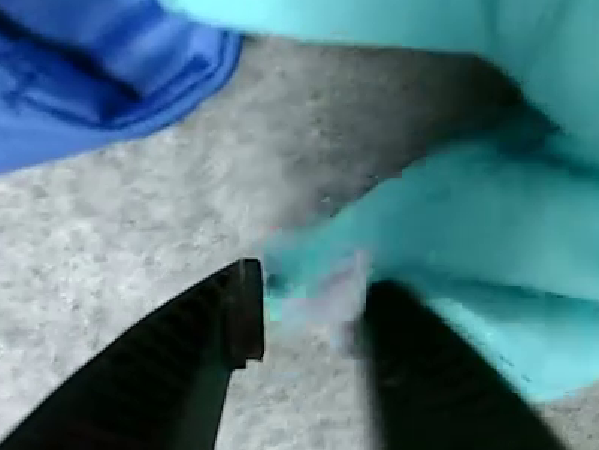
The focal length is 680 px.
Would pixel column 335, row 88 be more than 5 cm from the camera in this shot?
yes
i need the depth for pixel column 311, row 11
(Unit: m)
about 0.096 m
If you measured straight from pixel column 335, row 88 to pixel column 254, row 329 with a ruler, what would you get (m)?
about 0.043 m
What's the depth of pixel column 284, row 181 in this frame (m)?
about 0.123 m
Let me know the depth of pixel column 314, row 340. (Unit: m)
about 0.158 m
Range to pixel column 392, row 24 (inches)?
about 3.9 in
